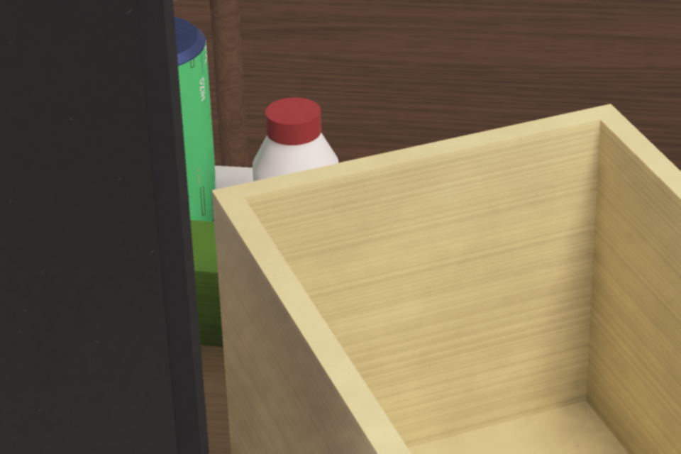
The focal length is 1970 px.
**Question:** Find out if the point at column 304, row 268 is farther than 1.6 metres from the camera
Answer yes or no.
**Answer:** no

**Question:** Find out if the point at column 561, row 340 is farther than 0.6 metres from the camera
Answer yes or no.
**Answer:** yes

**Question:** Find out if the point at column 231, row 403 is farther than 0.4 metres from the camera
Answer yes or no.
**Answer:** yes

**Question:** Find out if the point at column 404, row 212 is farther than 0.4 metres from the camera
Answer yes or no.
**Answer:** yes

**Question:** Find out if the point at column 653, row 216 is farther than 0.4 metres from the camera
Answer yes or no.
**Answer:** yes

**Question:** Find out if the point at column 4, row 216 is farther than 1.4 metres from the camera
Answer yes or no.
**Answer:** no

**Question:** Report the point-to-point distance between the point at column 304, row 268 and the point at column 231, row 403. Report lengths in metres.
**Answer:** ~0.080 metres

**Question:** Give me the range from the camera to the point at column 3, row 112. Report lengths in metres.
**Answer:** ~0.664 metres

